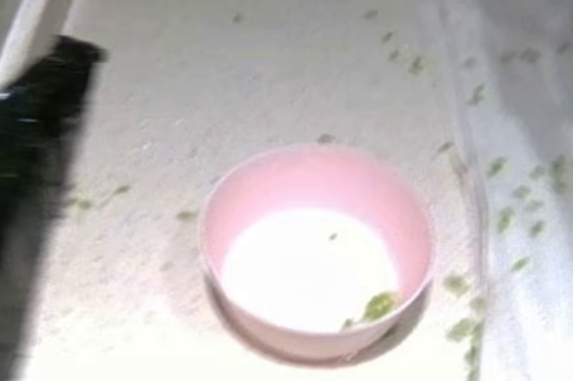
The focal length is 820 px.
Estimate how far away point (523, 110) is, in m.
0.555
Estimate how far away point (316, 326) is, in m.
0.432
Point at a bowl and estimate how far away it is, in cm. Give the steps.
Location: (312, 230)
Endpoints: (271, 153), (368, 346)
Size in the image = √((368 − 271)² + (346 − 153)²) = 216 px
Actual size ≈ 12.3 cm
Depth = focal length × actual size ÷ size in the image = 820 × 12.3 ÷ 216 = 46.7 cm
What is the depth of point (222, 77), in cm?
58.0
